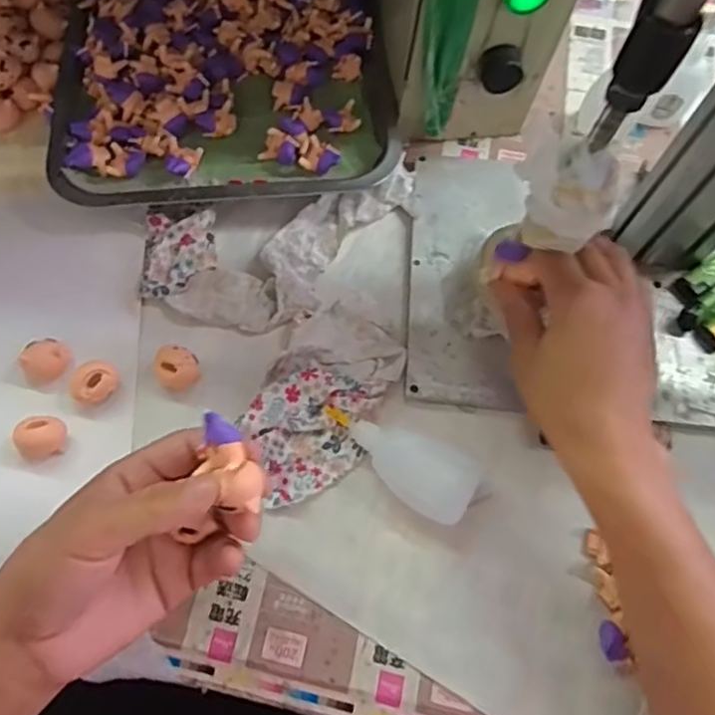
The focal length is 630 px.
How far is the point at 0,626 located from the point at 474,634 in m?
0.25

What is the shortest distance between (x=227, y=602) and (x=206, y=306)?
0.619 feet

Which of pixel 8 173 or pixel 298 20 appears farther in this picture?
pixel 298 20

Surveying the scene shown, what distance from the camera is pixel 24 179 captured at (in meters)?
0.46

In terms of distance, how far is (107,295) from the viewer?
440mm

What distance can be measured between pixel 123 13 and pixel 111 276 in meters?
0.22

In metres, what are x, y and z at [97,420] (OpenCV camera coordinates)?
(-0.171, 0.041, 0.409)

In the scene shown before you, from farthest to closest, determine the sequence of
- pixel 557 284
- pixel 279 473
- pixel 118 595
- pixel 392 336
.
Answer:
1. pixel 392 336
2. pixel 279 473
3. pixel 557 284
4. pixel 118 595

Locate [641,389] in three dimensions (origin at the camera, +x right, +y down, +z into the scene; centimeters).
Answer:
(14.9, 1.6, 34.7)

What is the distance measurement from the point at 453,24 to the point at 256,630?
394mm

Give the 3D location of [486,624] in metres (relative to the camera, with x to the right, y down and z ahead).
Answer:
(0.073, 0.152, 0.383)

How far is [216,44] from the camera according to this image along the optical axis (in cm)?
49.4

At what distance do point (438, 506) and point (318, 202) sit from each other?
0.773 feet

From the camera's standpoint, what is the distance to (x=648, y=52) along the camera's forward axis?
24.2cm

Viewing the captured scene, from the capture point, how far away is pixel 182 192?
1.448 ft

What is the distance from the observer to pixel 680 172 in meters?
0.39

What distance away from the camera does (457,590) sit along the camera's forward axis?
39.1 cm

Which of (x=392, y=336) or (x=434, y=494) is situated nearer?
(x=434, y=494)

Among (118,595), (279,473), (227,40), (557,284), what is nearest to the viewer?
(118,595)

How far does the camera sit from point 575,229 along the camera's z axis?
1.066ft

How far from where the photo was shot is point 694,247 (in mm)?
450

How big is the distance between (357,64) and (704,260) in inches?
11.94

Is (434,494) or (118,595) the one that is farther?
(434,494)
